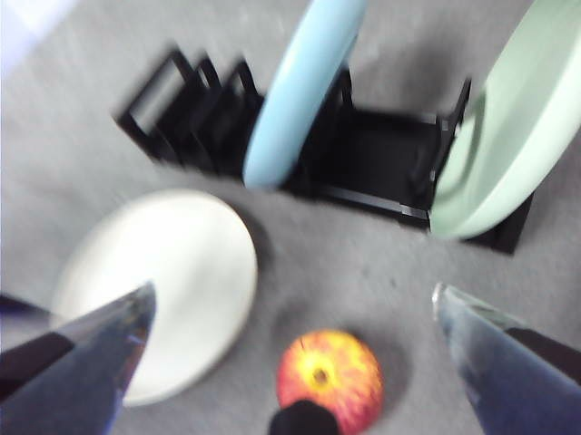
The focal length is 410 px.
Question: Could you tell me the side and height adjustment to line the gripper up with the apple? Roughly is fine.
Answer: right 20 mm; down 114 mm

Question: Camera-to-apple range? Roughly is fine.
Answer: 262 mm

